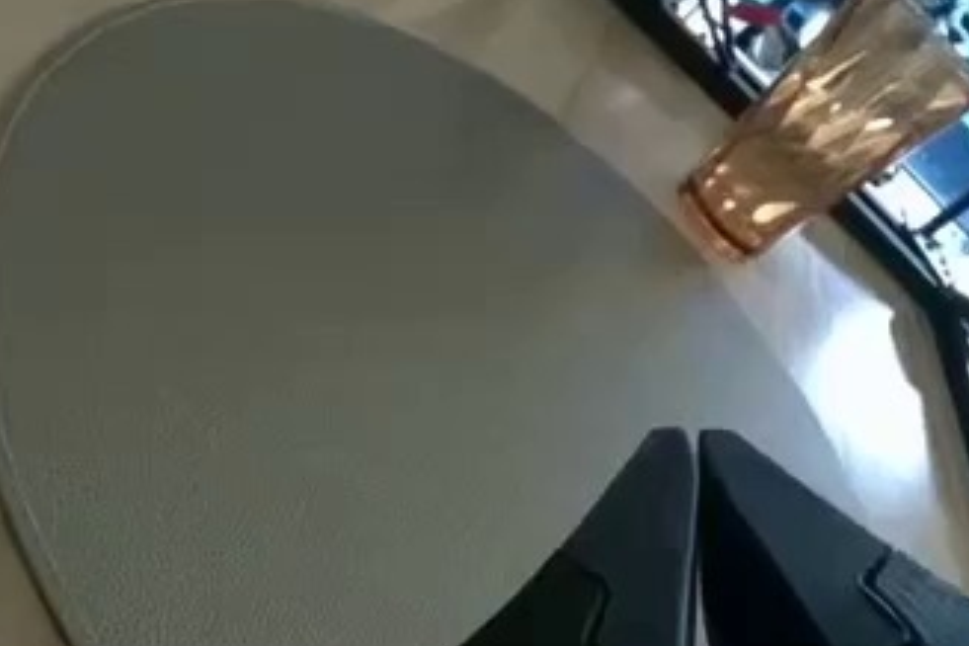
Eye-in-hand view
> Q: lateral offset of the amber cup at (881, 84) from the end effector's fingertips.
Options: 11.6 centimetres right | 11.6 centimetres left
11.6 centimetres right
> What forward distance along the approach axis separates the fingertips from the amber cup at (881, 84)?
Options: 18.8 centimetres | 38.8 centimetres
38.8 centimetres
